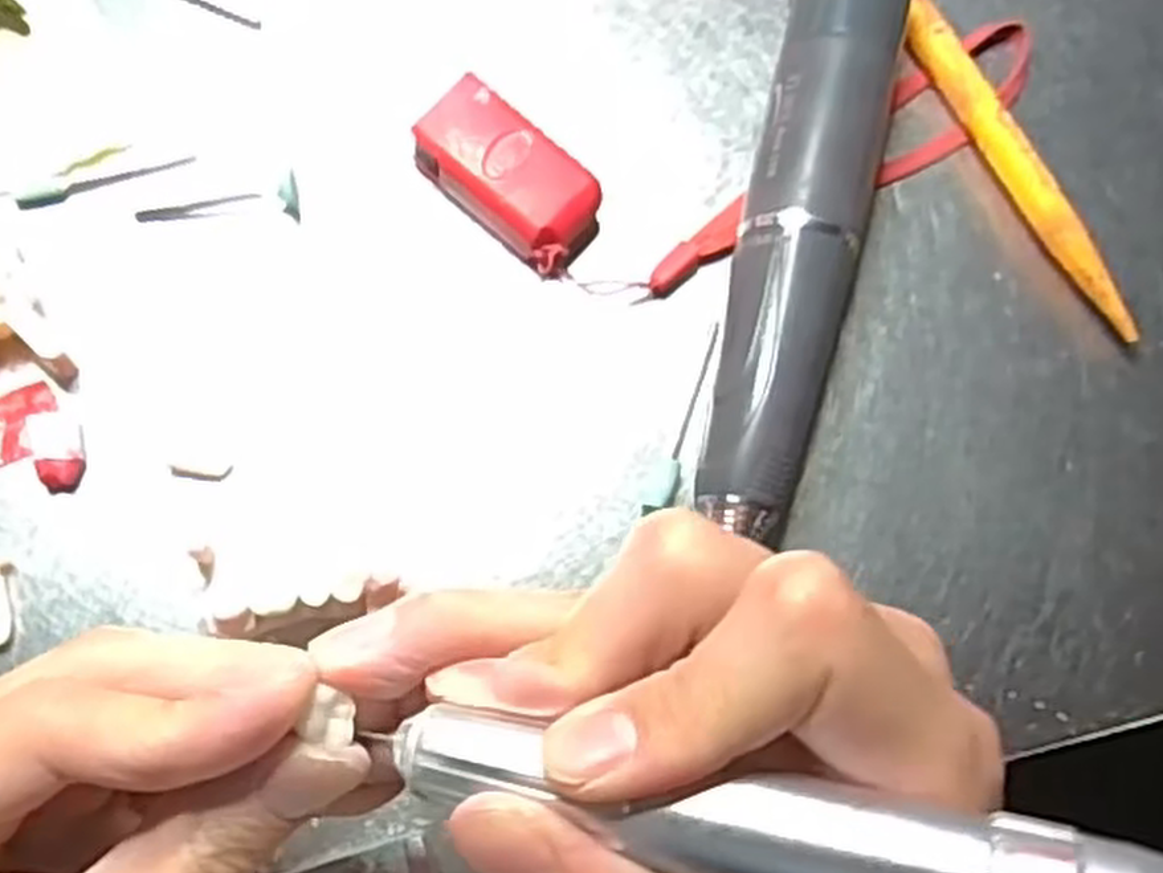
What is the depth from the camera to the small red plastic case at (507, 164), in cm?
25.1
